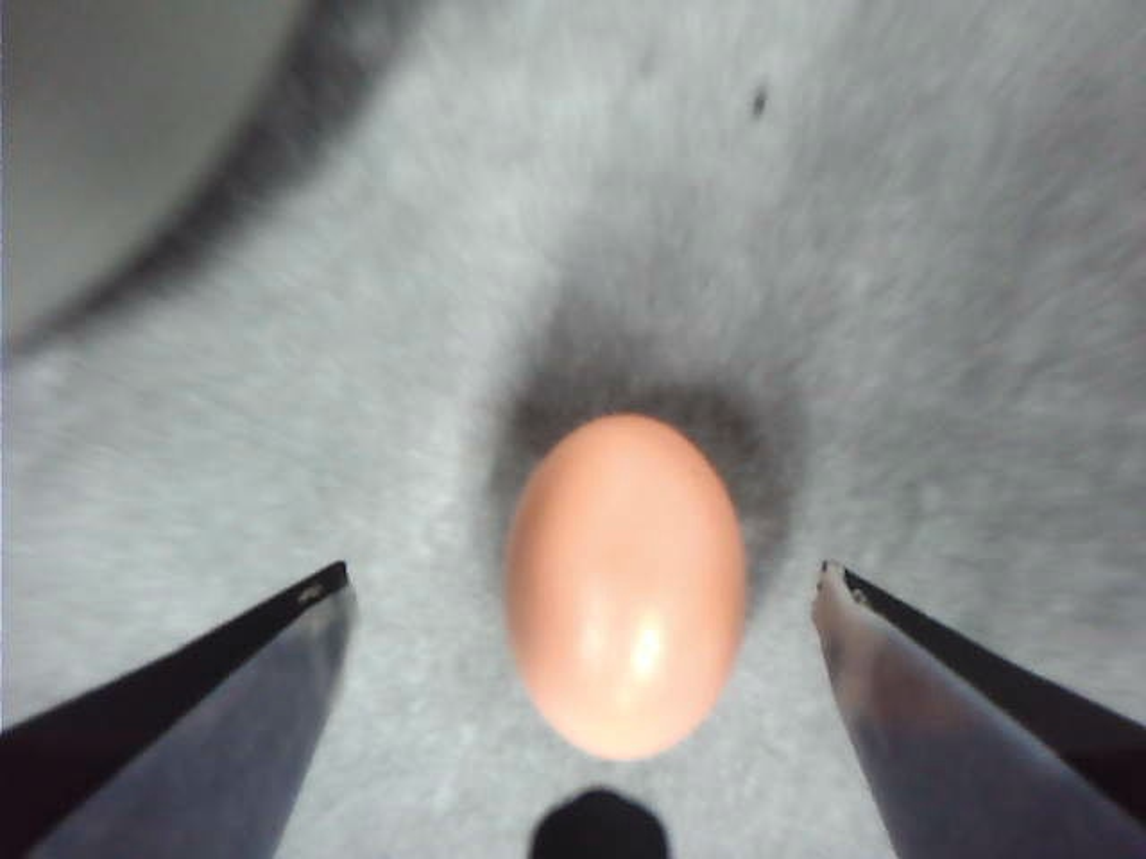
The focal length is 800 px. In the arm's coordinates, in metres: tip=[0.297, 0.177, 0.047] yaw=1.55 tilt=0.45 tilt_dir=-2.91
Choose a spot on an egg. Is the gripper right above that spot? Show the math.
Egg: pixel (625, 584)
Going straight down, the gripper lands at: (586, 582)
Offset right in the image ≈ 0.007 m
Offset up in the image ≈ 0.000 m
Image right, in the arm's axes = (cos(yaw), sin(yaw)) = (cos(1.55), sin(1.55)) = (0.021, 1.000)
Image up, in the arm's axes = (-sin(yaw), cos(yaw)) = (-1.000, 0.021)
Move = offset right · image right + offset up · image up = 0.007 · (0.021, 1.000) + 0.000 · (-1.000, 0.021) = (0.000, 0.007) m
Goal = tip + move = (0.297, 0.177) + (0.000, 0.007) = (0.297, 0.184) m
Distance to move = √(0.000² + 0.007²) = 0.007 m
Lined up (within 0.02 m)? 0.007 < 0.02, so yes
